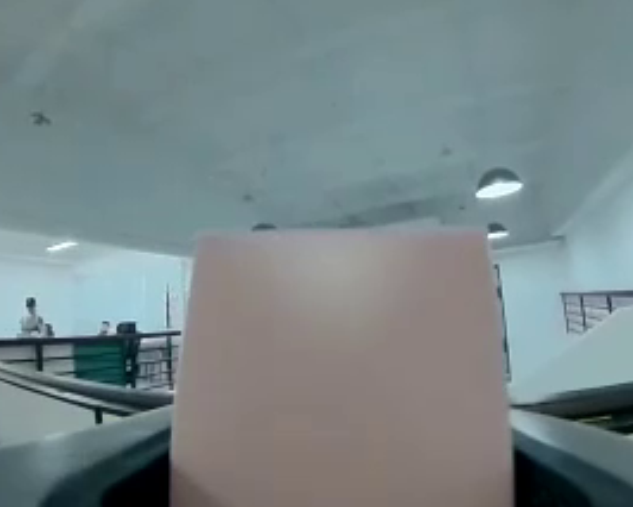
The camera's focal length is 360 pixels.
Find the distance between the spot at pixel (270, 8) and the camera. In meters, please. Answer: roughly 2.489 meters
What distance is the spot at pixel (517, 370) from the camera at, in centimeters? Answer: roughly 614.3 centimeters
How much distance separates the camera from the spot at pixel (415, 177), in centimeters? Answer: roughly 528.9 centimeters
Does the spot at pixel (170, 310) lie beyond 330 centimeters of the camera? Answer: yes
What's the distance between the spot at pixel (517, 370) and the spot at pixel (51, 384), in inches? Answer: roughly 284.9 inches
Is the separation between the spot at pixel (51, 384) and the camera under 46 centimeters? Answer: no
